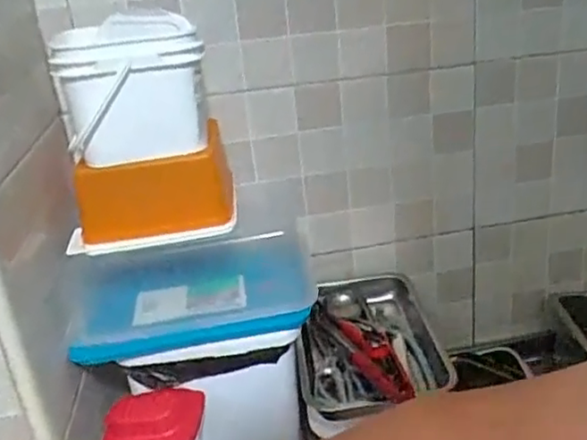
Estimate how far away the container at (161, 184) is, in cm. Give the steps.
Edges: (77, 204), (231, 172)
Actual size: about 21.4 cm
Size in pixels = sqrt((231 - 77)^2 + (204 - 172)^2) = 157 px
Focal length: about 610 px
Distance from the camera = focal length * actual size / size in pixels = 610 * 21.4 / 157 = 83.1 cm
